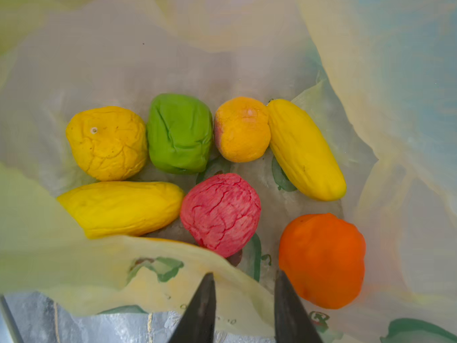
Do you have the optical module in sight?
nope

The fruit located at (220, 213): how far in front of the fingers, along the direction the hand points? Answer in m. Reply in plain English. (Use skip if it's out of view.)
The fingertips would draw level with the fruit located at (220, 213) after a forward move of 0.08 m.

